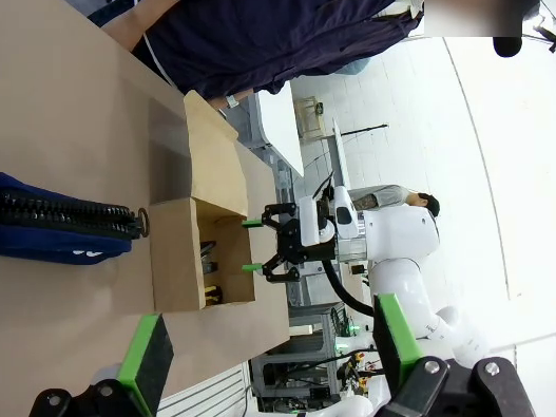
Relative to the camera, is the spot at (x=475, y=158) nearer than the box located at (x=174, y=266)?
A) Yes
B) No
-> B
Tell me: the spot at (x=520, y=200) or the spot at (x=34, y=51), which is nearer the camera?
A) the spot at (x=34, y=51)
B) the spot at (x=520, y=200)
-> A
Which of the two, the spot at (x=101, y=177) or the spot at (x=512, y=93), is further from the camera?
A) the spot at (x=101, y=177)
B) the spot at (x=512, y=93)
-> B
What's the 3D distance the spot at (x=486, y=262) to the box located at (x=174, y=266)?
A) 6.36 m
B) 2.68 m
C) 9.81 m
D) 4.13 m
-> D
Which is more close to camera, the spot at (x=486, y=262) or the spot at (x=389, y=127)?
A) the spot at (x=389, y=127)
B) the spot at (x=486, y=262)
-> B
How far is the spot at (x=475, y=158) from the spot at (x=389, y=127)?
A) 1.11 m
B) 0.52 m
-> A
